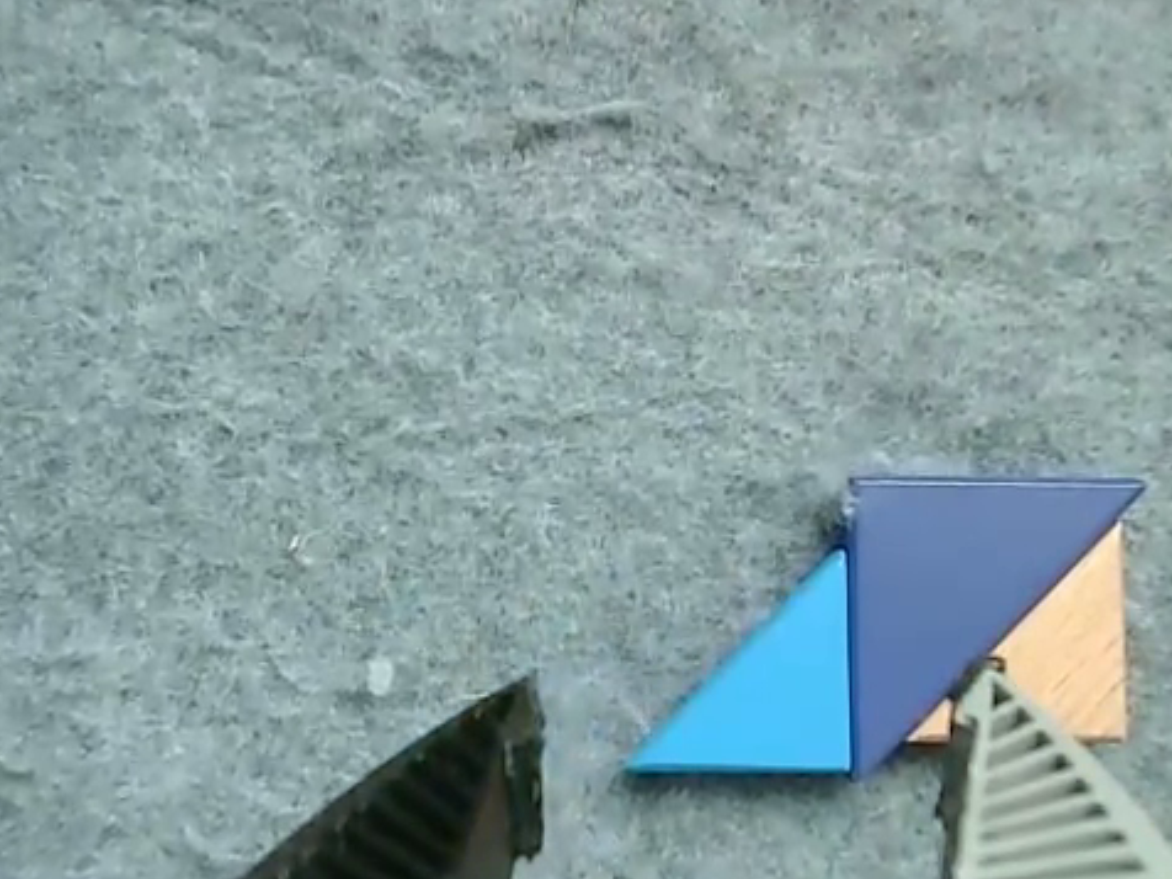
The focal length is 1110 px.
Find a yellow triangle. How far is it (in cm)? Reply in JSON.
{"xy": [1064, 656], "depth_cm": 17.3}
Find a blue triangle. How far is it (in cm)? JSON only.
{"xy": [769, 712], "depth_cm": 17.0}
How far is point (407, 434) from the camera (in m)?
0.182
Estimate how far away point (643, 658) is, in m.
0.179
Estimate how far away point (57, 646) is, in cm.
17.7
